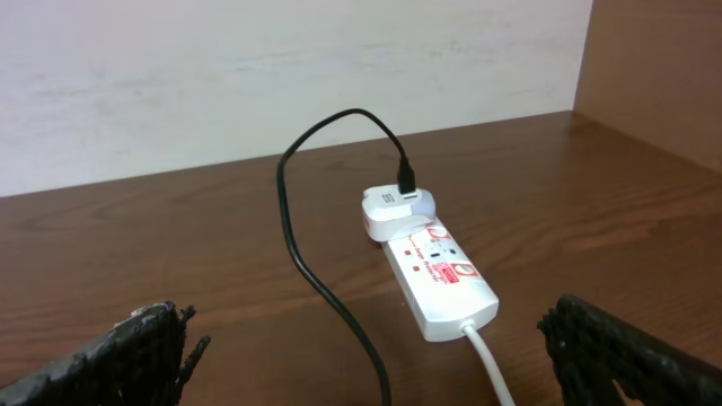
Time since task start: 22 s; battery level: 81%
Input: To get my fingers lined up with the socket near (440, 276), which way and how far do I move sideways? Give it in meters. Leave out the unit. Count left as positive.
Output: -0.069
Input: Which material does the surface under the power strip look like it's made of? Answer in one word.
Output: Wood
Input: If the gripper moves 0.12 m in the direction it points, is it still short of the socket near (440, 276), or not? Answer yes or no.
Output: Yes
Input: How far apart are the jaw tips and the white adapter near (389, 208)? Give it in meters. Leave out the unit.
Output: 0.257
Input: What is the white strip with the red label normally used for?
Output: It is used to supply mains power to plugged-in electrical devices.
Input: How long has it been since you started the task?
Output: 22 seconds
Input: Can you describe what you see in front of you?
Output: A white power strip with red markings lies on a dark brown wooden surface, with a white adapter plugged into its far end. A black cable runs from the adapter towards me, and a white cord comes out of the near end of the strip. My two black gripper fingers show at the lower left and right, and there is a pale wall behind.
